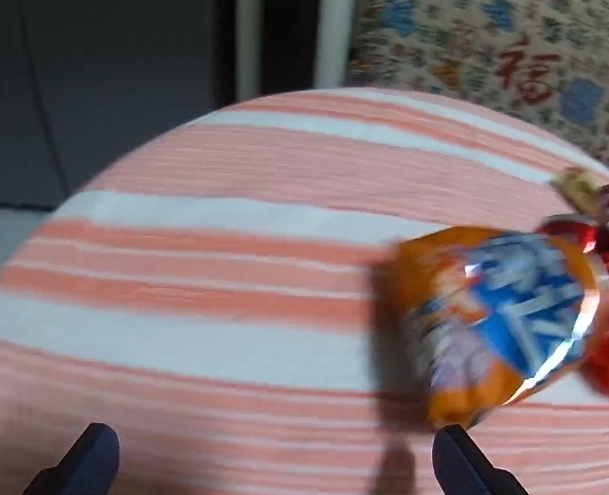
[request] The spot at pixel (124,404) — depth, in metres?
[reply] That's 0.115 m.
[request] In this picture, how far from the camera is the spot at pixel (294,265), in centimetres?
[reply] 17.0 cm or so.
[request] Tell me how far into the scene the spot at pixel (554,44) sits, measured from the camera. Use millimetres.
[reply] Around 490 mm.
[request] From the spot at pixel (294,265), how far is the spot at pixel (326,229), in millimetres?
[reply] Just about 30 mm.
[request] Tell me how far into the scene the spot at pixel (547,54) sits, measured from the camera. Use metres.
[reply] 0.506 m, roughly.
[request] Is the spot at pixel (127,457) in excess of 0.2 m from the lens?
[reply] no
